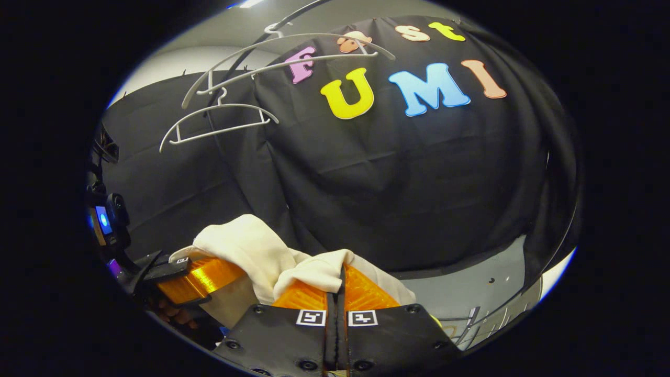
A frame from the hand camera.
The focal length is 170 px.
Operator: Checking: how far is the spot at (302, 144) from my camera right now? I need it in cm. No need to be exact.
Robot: 97 cm
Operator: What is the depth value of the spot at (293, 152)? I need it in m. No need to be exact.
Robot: 1.02 m
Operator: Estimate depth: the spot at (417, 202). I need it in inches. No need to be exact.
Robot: 32 in
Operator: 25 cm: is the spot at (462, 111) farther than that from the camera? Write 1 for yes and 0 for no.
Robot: 1
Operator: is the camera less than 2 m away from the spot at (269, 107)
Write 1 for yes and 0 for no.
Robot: 1
